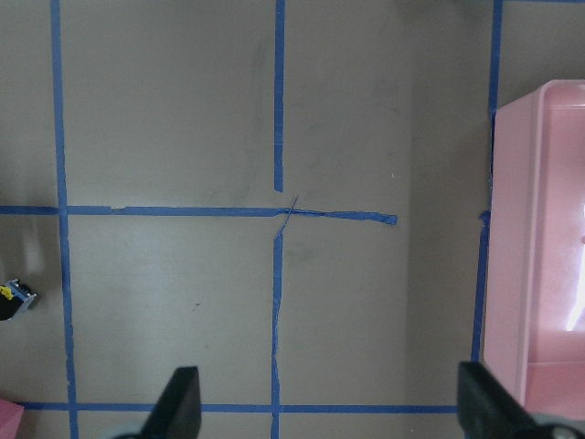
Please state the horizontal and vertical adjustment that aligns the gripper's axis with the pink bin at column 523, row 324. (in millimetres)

It's 203 millimetres to the right and 65 millimetres down.

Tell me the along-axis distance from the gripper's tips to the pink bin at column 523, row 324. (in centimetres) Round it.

That'd be 24 centimetres.

